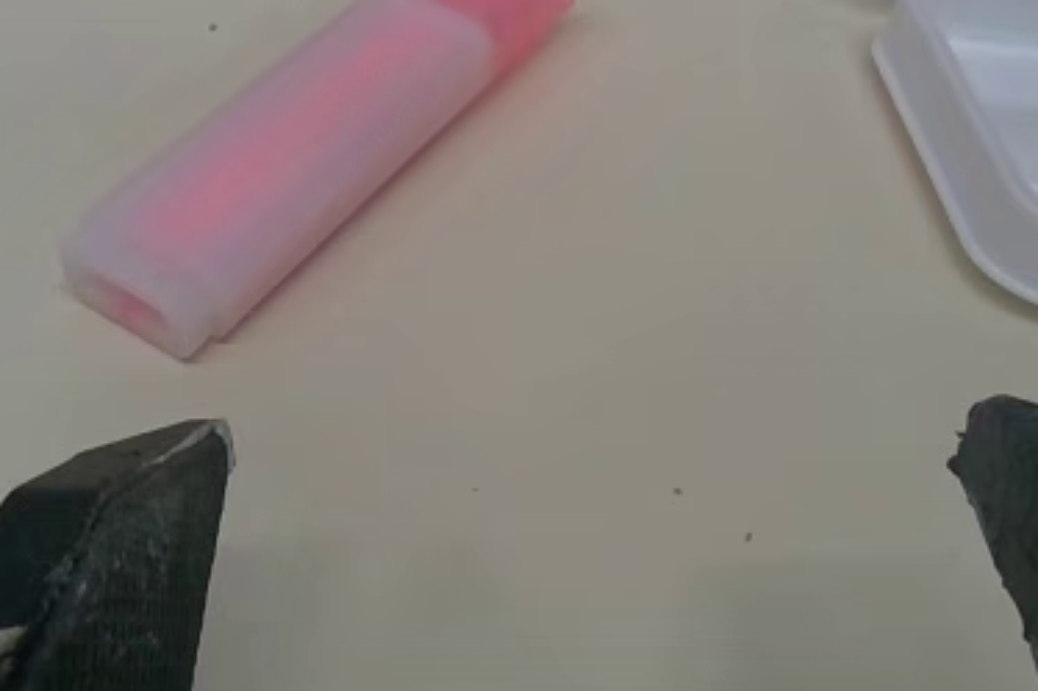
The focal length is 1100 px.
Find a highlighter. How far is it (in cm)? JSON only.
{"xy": [323, 129], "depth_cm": 16.9}
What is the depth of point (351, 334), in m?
0.161
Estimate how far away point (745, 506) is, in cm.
14.4
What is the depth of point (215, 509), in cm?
9.7
